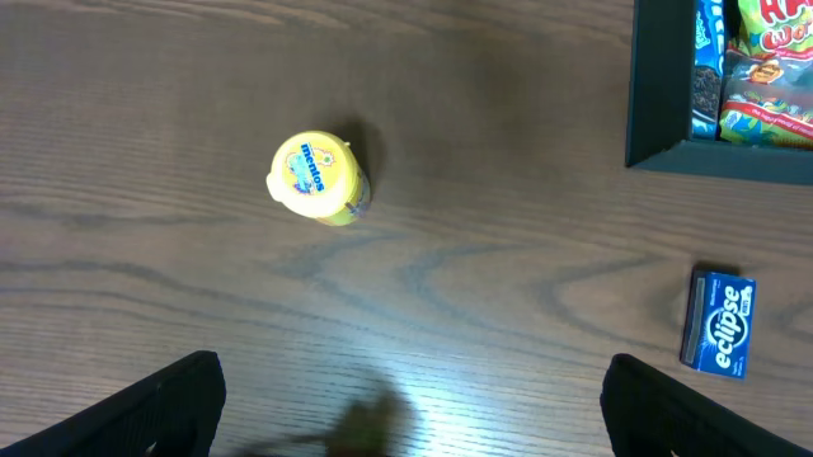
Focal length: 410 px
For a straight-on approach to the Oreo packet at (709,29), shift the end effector 9 inches to the right and 3 inches up.
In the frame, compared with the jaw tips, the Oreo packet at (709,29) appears higher.
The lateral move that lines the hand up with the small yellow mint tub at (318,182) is 2 inches to the left.
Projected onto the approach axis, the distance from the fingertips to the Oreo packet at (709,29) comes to 11 inches.
